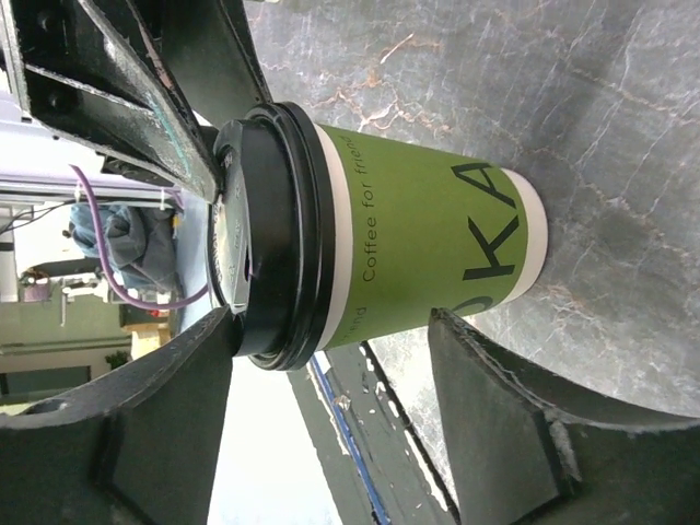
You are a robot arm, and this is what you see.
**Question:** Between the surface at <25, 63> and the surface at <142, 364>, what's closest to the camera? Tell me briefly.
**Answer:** The surface at <142, 364> is the nearer one.

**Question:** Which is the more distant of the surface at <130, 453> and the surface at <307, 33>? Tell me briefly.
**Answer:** The surface at <307, 33>, by depth.

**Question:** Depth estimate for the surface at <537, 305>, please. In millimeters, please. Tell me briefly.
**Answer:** Depth: 195 mm.

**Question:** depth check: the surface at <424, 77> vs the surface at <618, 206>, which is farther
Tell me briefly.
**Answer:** It would be the surface at <424, 77>.

